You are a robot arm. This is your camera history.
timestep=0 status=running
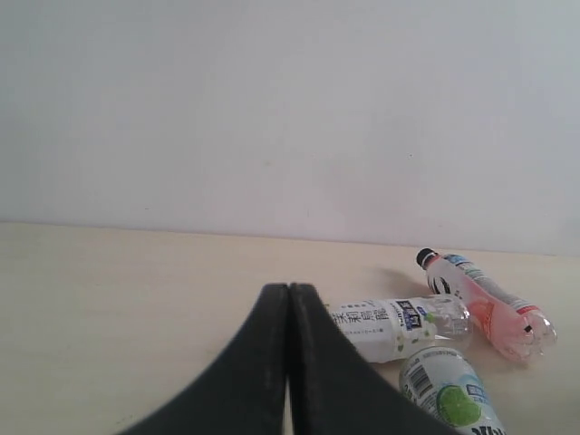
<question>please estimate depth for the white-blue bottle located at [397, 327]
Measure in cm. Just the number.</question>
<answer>45.5</answer>
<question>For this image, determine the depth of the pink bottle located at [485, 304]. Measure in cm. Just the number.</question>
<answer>52.2</answer>
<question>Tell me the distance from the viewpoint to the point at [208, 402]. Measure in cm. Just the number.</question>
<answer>6.6</answer>
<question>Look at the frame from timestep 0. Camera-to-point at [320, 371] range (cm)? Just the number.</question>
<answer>7.6</answer>
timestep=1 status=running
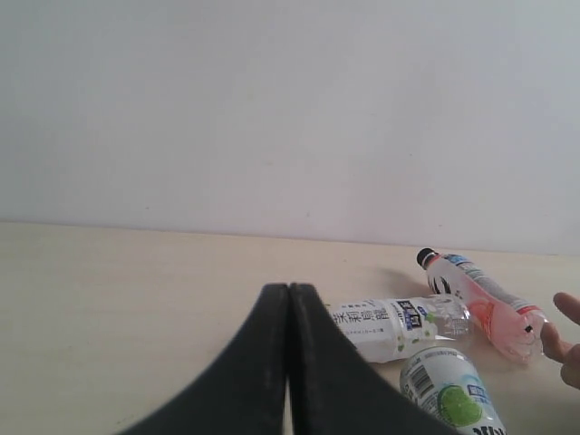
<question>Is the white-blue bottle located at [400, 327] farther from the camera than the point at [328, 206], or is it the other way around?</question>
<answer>point at [328, 206]</answer>
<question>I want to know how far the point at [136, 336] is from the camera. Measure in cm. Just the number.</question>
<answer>45.4</answer>
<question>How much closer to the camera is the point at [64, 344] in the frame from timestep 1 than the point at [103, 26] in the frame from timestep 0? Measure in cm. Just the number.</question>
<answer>12.4</answer>
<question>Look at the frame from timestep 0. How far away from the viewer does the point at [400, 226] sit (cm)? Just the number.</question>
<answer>77.8</answer>
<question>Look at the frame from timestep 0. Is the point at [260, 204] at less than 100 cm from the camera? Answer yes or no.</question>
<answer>Yes</answer>
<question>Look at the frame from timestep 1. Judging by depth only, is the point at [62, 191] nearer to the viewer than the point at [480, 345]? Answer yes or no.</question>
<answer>No</answer>
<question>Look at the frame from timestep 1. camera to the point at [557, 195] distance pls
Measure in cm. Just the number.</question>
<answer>82.3</answer>
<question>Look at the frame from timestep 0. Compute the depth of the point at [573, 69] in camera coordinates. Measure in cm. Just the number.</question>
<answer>72.1</answer>
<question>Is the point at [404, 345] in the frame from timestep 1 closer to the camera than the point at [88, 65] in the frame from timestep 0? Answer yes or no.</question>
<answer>Yes</answer>
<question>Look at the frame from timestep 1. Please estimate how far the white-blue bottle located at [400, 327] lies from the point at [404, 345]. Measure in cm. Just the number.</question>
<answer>2.0</answer>
